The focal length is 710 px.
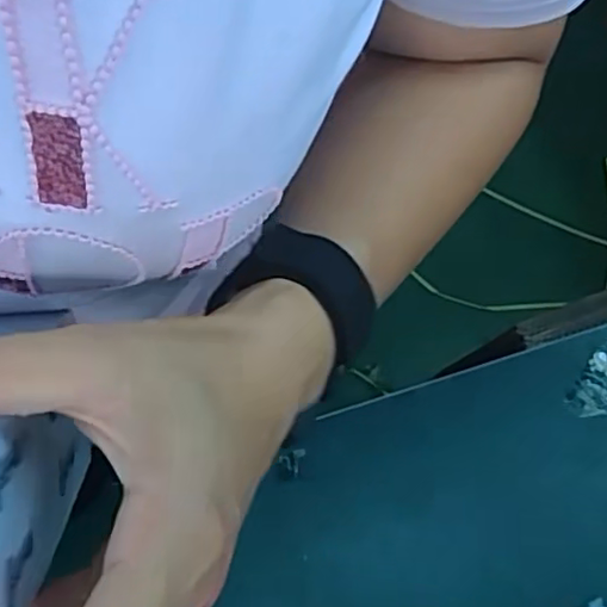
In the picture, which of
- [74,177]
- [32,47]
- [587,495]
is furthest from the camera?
[587,495]

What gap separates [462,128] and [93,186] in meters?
0.188

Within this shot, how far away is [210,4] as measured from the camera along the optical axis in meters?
0.156

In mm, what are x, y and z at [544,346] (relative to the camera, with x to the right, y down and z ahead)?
(209, 40, 654)

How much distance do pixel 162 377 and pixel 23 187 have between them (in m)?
0.060

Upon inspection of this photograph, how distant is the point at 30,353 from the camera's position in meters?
0.177

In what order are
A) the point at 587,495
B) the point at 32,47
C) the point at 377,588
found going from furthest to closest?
the point at 587,495 → the point at 377,588 → the point at 32,47

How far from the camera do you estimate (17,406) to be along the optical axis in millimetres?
171

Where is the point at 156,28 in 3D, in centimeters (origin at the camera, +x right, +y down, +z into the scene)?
(-3.2, -5.7, 15.4)

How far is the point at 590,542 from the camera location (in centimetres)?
57.6

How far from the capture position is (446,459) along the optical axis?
23.51 inches

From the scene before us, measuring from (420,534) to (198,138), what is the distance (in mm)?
464

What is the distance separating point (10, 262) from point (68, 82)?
0.209 ft

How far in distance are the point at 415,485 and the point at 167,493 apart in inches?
17.55

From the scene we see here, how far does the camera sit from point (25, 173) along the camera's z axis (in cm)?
17.0

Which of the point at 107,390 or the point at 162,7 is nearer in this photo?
the point at 162,7

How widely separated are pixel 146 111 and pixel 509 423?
1.708ft

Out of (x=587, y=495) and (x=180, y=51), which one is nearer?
(x=180, y=51)

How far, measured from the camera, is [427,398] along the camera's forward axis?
0.617 metres

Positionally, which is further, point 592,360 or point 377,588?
point 592,360

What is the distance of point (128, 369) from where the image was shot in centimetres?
18.7

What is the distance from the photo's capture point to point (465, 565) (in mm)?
558

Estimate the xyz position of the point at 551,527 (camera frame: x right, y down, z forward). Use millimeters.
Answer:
(195, 181, 580)
